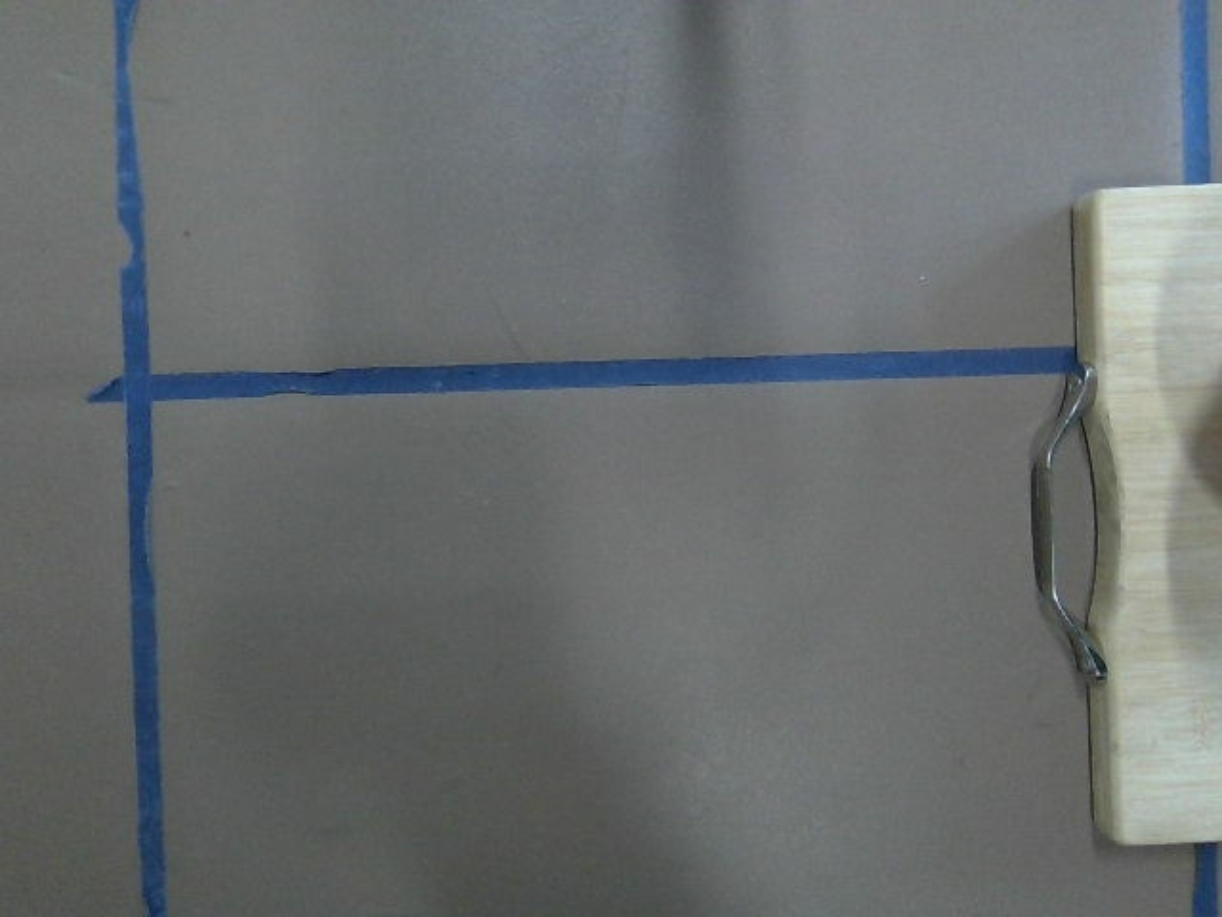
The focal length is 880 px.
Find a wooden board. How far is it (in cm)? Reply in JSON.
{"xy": [1148, 243], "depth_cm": 31.7}
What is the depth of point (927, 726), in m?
0.34
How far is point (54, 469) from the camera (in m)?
0.34
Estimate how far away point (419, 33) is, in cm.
33.2
